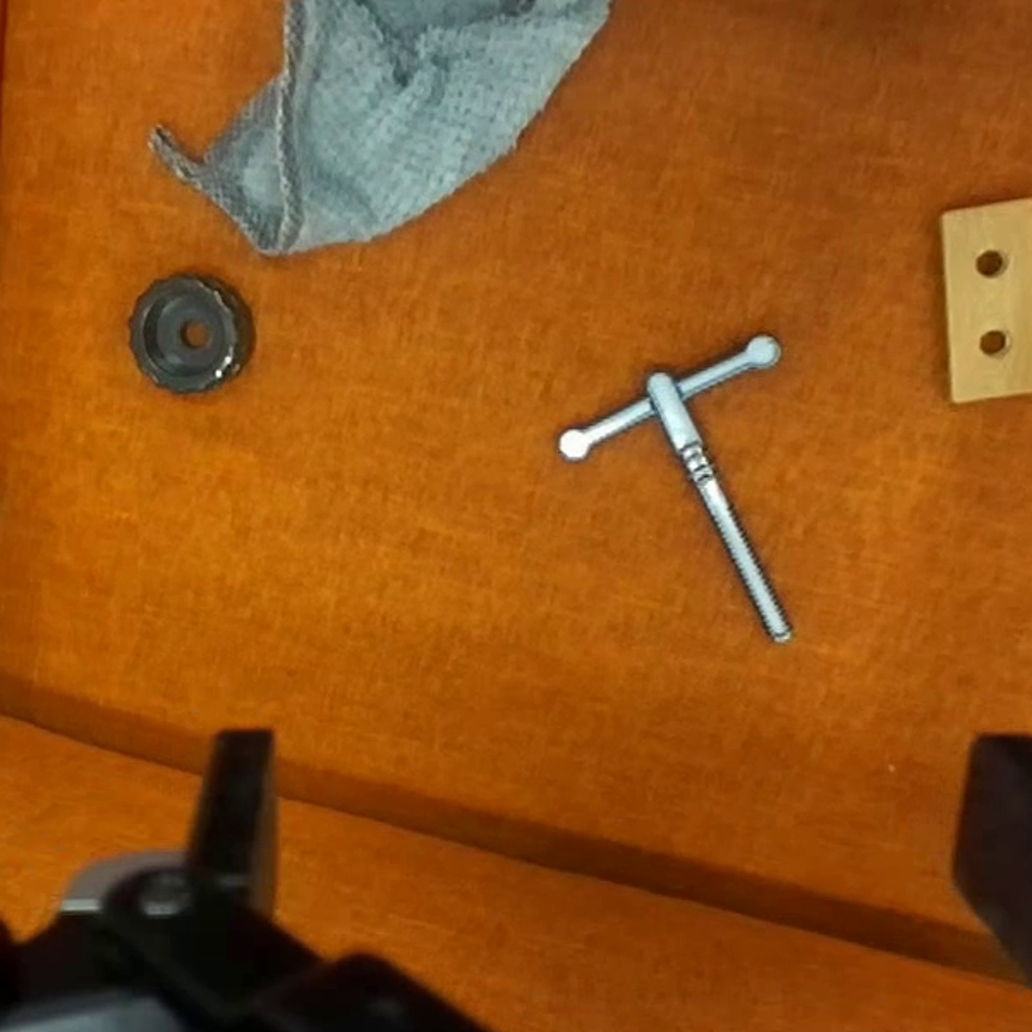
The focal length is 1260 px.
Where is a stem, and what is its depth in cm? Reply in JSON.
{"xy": [735, 545], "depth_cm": 64.5}
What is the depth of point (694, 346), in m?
0.630
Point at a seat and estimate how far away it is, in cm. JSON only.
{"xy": [392, 586], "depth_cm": 69.1}
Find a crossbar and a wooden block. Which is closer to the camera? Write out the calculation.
Crossbar: at (625, 421), depth ≈ 64.2 cm
Wooden block: at (995, 301), depth ≈ 58.4 cm
Compare the depths: 58.4 < 64.2
Answer: wooden block
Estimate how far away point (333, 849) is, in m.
0.669
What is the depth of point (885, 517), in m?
0.631
